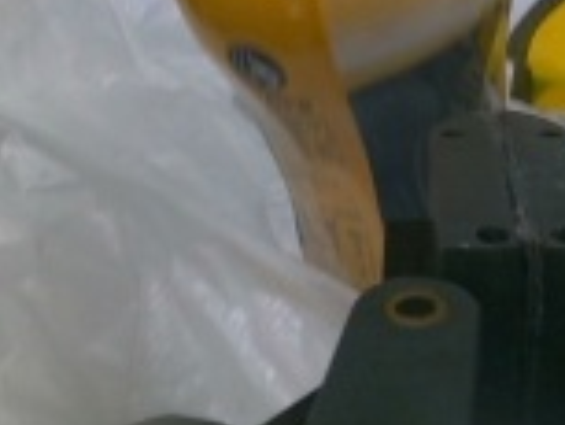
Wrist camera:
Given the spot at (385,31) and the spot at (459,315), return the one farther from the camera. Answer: spot at (385,31)
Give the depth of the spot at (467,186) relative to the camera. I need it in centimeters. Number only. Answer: 9.0
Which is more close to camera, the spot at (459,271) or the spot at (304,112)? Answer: spot at (459,271)
